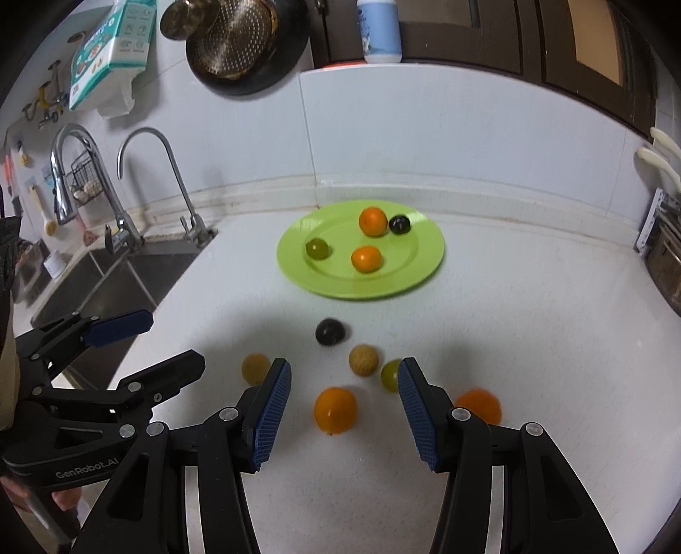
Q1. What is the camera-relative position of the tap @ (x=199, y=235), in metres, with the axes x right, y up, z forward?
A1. (-0.271, 0.108, 0.431)

